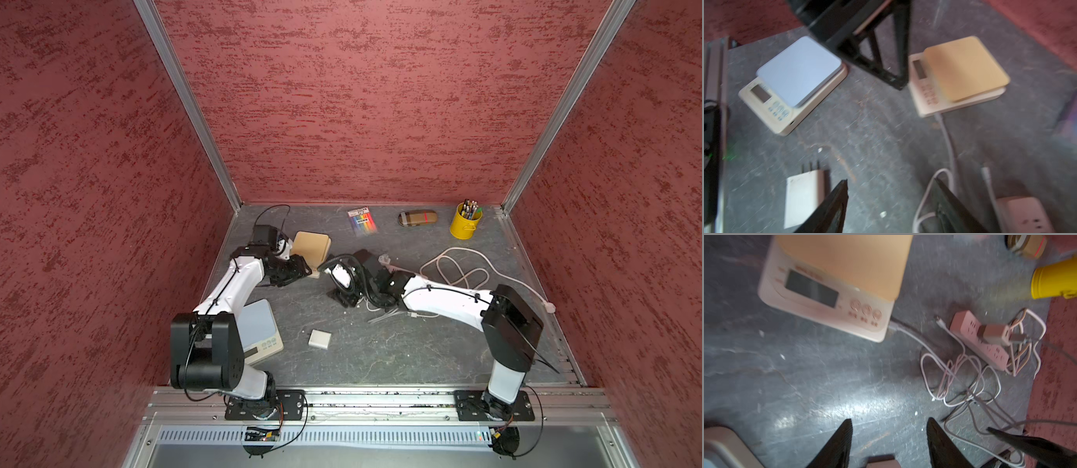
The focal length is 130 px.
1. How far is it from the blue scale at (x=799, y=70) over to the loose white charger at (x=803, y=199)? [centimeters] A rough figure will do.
21 cm
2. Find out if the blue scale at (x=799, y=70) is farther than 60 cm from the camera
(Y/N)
N
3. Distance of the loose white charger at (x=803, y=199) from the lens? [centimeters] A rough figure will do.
18 cm
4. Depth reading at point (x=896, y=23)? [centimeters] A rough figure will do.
9 cm
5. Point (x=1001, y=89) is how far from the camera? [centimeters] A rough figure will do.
25 cm
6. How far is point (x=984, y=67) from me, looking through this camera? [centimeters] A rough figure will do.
25 cm
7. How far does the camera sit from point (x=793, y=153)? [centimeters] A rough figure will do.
23 cm
